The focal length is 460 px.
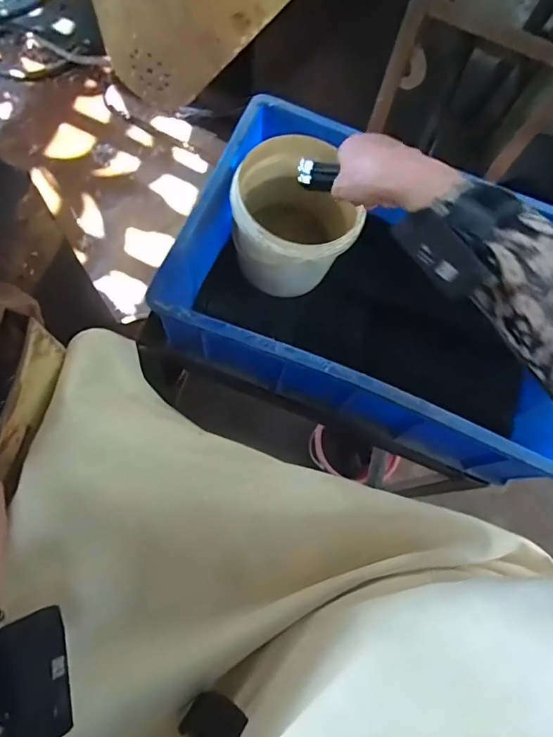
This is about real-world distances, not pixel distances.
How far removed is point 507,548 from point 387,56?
42.64 inches

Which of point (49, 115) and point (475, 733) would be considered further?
point (49, 115)

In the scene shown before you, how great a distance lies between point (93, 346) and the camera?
1.557 feet

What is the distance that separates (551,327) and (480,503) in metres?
1.232

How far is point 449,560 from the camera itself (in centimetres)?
36.5

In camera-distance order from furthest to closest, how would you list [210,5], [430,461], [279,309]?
[210,5] → [279,309] → [430,461]

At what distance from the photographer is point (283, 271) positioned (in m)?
0.592

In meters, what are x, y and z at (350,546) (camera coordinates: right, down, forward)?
(0.059, 0.144, 0.373)

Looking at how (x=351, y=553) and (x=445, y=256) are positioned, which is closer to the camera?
(x=445, y=256)

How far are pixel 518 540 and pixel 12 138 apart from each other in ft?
5.685

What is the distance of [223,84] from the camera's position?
4.481 feet

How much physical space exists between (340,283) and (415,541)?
1.451 ft

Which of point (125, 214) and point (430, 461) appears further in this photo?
point (125, 214)

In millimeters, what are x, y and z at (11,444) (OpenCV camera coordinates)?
(-228, 66, 398)

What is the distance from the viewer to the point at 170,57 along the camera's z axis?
1.163 metres

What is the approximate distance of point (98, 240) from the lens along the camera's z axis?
1.403 m

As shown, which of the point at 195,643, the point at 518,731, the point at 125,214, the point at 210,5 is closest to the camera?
the point at 518,731

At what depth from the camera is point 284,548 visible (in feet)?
1.208

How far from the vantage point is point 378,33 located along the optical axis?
1015 millimetres

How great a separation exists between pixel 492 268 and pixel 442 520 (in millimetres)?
204

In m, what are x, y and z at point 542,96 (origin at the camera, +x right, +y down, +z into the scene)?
(0.763, -0.781, 1.329)

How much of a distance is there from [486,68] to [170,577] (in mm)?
1827

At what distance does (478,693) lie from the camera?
16.6 centimetres
